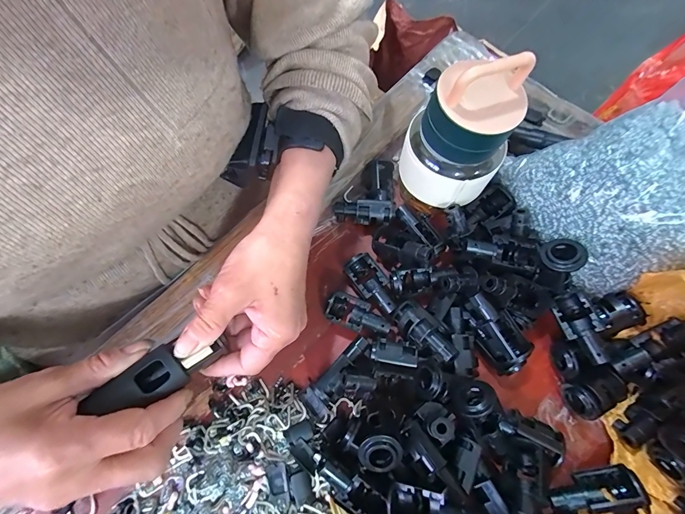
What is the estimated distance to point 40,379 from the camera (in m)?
0.18

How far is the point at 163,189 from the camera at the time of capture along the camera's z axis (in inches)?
7.14

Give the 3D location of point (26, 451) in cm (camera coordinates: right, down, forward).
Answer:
(-14.6, 9.0, 15.2)

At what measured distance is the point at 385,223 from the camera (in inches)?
11.49

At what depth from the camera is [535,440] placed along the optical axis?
0.712 feet

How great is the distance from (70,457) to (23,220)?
4.45 inches

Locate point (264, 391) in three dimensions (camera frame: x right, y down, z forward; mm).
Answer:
(-61, 106, 256)

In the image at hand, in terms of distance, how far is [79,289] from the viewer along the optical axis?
229 millimetres

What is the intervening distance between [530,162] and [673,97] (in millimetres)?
92

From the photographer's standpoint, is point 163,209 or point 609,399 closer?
point 163,209

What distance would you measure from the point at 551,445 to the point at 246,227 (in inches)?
11.00

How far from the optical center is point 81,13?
0.13 metres

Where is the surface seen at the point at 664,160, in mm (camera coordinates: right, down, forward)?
(201, -60, 204)

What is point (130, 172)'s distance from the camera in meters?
0.16

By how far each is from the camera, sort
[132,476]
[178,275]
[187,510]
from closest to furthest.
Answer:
[132,476]
[187,510]
[178,275]

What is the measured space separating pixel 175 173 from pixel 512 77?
21.9 centimetres

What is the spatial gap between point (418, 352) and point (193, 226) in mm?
197

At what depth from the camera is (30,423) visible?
0.16m

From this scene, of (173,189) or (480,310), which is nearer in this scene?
(173,189)

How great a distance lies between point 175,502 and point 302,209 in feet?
0.72

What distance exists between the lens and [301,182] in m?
0.22

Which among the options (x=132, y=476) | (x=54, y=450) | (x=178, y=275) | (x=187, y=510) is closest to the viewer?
(x=54, y=450)

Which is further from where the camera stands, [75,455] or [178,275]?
[178,275]
